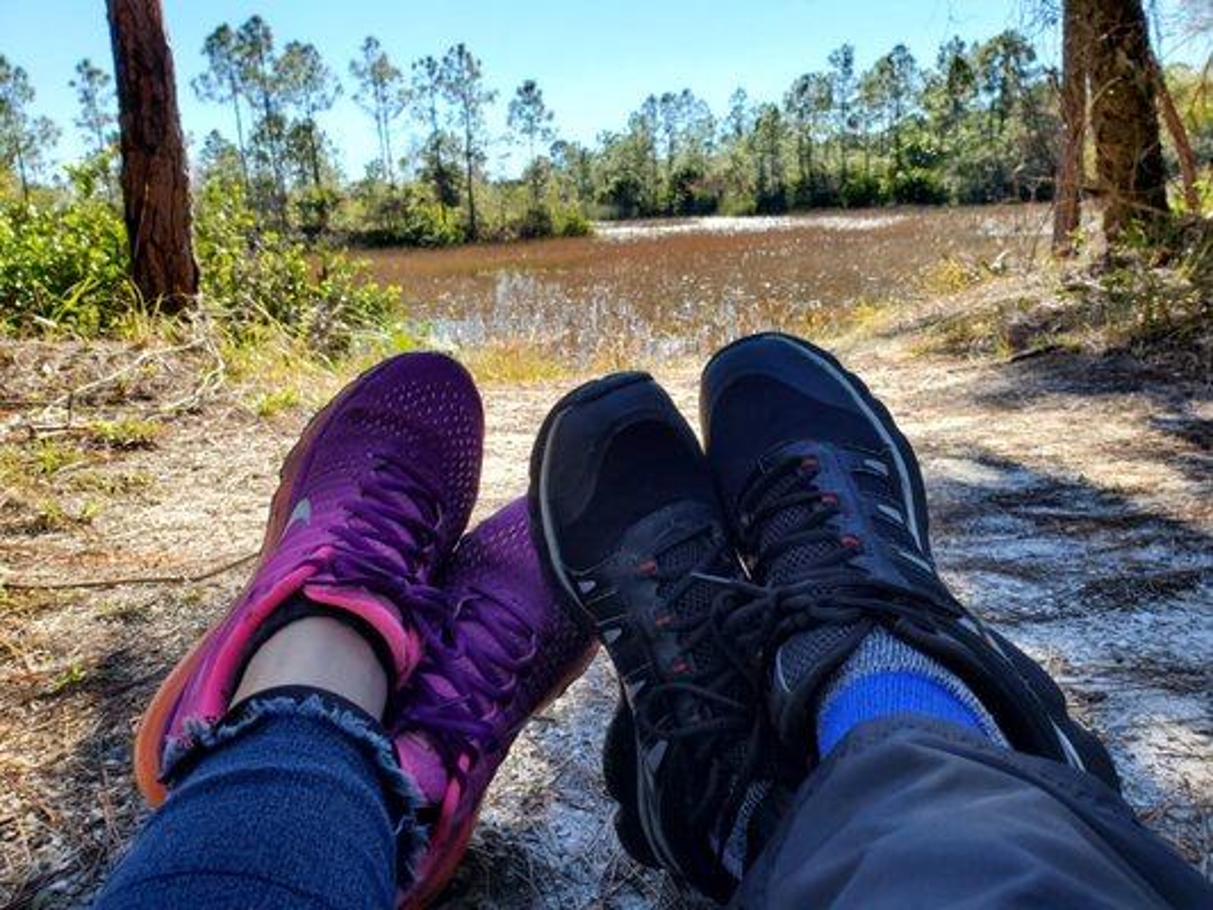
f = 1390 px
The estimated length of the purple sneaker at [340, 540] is 28.6 centimetres.
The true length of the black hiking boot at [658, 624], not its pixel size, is 25.9 centimetres.
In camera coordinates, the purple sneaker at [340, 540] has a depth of 69.5 centimetres.
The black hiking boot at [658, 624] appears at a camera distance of 66.6 centimetres.
